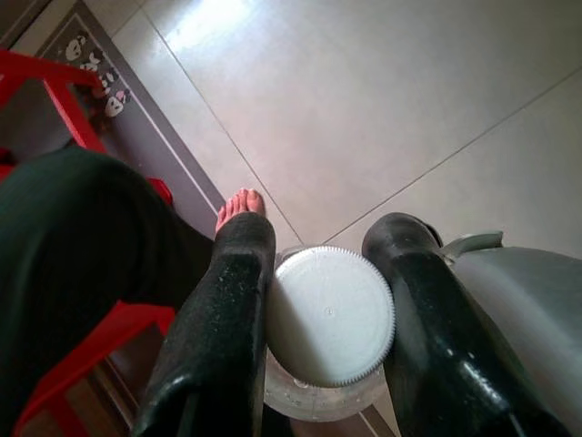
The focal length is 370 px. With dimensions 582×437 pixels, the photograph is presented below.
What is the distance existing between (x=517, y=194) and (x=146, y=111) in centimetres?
71.2

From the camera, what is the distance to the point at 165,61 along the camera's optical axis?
732 millimetres

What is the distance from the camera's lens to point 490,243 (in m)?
0.266

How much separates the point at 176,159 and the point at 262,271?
735 mm

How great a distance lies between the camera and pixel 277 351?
0.073 metres

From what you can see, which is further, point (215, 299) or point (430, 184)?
point (430, 184)

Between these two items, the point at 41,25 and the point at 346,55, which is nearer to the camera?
the point at 346,55

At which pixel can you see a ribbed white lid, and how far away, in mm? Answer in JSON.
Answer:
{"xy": [332, 316], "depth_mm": 72}

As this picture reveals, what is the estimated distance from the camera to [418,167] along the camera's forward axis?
0.621 meters

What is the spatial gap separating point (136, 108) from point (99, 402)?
0.711m

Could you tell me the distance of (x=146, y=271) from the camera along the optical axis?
0.316 metres

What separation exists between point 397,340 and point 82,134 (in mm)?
765

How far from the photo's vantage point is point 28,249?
0.722ft

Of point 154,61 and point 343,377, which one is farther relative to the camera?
point 154,61

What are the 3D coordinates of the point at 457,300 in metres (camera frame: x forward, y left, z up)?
(0.064, -0.028, -0.015)

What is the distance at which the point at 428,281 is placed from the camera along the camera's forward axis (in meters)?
0.068

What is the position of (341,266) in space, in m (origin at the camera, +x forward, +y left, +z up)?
(0.077, -0.010, -0.010)

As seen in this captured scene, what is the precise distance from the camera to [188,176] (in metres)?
0.752
